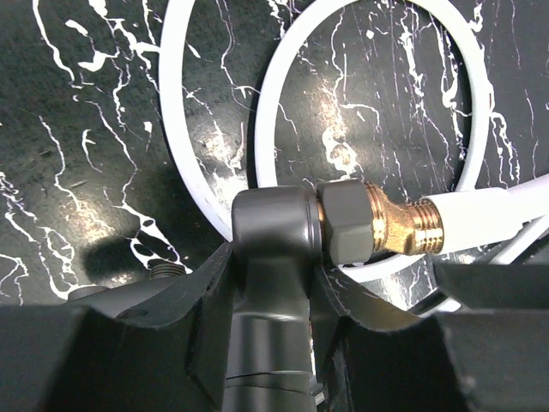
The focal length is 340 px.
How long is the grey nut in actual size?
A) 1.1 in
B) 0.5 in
A
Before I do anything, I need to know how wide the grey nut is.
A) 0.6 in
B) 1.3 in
A
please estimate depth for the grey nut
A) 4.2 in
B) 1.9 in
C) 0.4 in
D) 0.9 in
A
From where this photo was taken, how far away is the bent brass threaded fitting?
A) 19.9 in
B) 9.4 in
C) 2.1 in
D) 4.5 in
D
